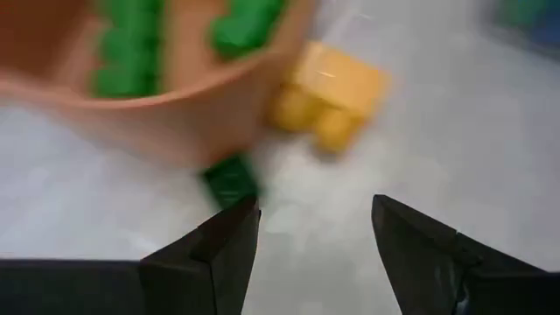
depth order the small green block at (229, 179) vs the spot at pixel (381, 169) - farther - The spot at pixel (381, 169)
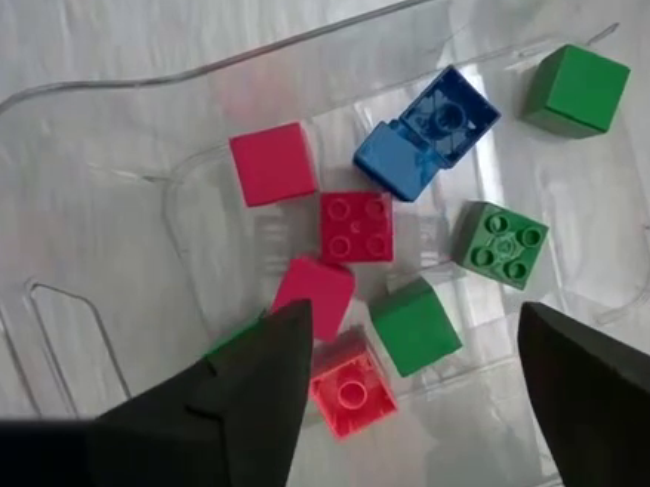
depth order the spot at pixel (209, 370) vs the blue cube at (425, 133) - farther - The blue cube at (425, 133)
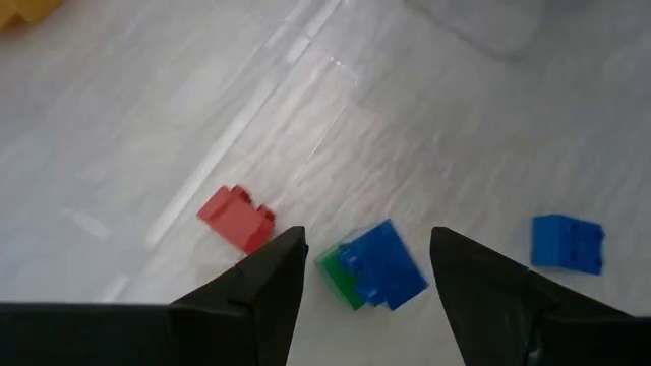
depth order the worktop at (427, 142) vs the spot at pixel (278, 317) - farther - The worktop at (427, 142)
